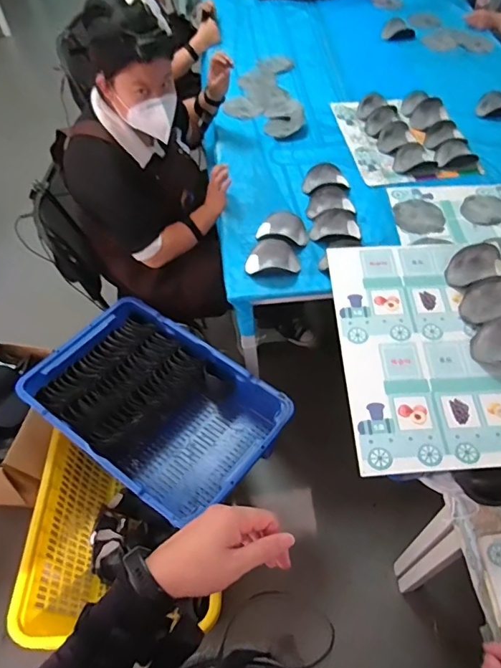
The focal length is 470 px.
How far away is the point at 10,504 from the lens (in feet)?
5.195

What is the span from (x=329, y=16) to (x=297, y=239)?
1485mm

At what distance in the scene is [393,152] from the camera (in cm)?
158.0

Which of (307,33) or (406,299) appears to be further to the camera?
(307,33)

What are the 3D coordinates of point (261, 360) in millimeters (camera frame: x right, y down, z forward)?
(53, 117, 1981)

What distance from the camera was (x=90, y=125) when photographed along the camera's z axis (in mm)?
1386

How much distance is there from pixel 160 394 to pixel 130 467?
23.0 centimetres

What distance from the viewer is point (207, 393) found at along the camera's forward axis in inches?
56.34

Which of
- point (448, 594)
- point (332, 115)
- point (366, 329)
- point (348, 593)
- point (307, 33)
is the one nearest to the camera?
point (366, 329)

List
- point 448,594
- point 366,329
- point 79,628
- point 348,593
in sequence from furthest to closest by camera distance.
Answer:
point 348,593
point 448,594
point 366,329
point 79,628

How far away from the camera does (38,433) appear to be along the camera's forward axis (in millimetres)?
1452

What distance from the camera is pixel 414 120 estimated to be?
5.468 ft

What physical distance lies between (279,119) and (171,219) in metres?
0.579

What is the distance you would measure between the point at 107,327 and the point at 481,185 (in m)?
1.228

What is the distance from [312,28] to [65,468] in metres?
2.064

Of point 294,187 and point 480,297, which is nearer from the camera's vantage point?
point 480,297

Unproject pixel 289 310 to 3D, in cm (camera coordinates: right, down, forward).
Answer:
(15.4, -8.2, 183.8)

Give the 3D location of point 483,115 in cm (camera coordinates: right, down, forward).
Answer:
(83.5, -76.9, 171.7)

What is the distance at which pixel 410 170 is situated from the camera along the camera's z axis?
152.5 cm

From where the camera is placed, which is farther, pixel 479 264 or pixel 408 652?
pixel 408 652

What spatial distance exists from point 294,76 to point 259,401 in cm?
134.6

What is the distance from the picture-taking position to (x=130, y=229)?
4.960ft

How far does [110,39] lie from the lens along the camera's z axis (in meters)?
1.207
